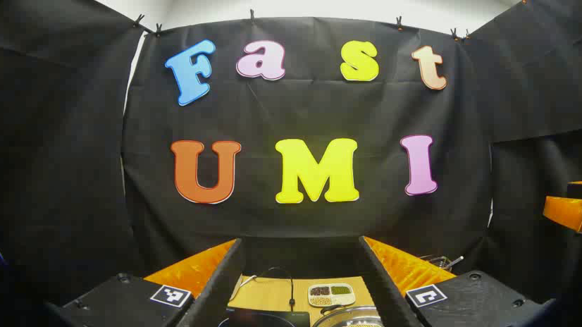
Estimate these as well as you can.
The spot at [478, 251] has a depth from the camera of 0.714 m.
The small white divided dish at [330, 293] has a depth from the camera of 0.630 m.
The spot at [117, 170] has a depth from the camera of 0.761 m.
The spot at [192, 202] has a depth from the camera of 0.848 m.
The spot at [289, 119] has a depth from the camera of 0.879 m.
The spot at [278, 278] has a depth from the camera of 0.773 m.
